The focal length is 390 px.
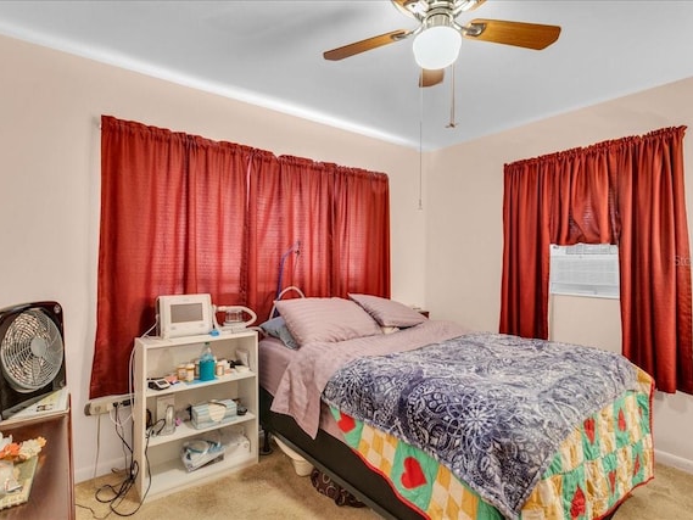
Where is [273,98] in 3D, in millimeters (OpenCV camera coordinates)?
(-540, -1196, 2888)

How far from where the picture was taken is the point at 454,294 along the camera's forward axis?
391cm

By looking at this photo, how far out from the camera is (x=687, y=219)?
2.51 m

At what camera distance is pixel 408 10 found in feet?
5.32

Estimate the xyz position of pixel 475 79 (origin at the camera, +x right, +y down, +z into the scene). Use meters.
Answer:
(0.85, -1.18, 2.58)

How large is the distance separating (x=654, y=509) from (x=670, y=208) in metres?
1.76

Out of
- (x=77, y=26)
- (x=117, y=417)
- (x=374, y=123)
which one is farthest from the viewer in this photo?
(x=374, y=123)

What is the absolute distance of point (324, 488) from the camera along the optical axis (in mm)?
2203

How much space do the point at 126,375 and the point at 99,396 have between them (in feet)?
0.55

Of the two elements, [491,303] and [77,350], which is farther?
[491,303]

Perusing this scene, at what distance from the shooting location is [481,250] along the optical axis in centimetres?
369

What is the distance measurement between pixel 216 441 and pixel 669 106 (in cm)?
367

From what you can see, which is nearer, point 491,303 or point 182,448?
point 182,448

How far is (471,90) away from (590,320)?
1.92m

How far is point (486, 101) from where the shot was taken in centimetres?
292

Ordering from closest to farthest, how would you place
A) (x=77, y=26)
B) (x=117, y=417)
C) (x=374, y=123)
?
(x=77, y=26)
(x=117, y=417)
(x=374, y=123)

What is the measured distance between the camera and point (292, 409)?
222 centimetres

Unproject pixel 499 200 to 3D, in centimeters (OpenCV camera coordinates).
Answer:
(138, -54, 354)

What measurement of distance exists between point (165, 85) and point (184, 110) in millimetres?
179

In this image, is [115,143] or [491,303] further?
[491,303]

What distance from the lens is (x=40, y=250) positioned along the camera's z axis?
2.14 metres

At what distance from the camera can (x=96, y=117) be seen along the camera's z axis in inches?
91.2

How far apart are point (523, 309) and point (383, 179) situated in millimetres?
1681
